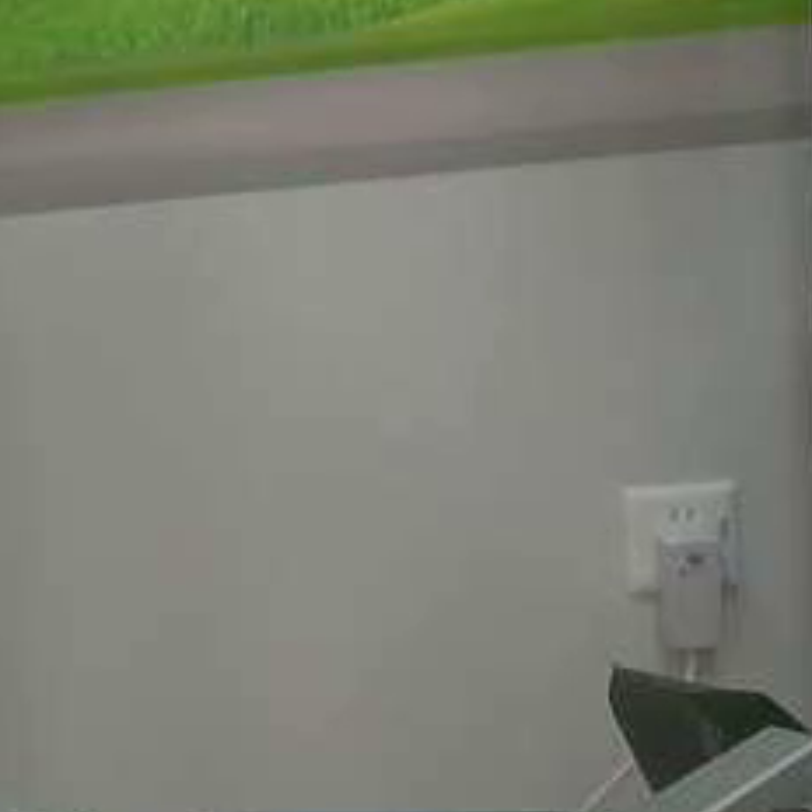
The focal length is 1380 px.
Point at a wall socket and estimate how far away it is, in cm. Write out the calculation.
Pixel: (659, 509)
Edges: (629, 539), (737, 534)
Size in the image = sqrt((737 - 629)^2 + (539 - 534)^2) = 108 px
Physical size ≈ 8.0 cm
Depth = focal length * physical size / size in the image = 1380 * 8.0 / 108 = 102.2 cm
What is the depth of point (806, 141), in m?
1.01
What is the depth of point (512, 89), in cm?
101.5
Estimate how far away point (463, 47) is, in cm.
101.2
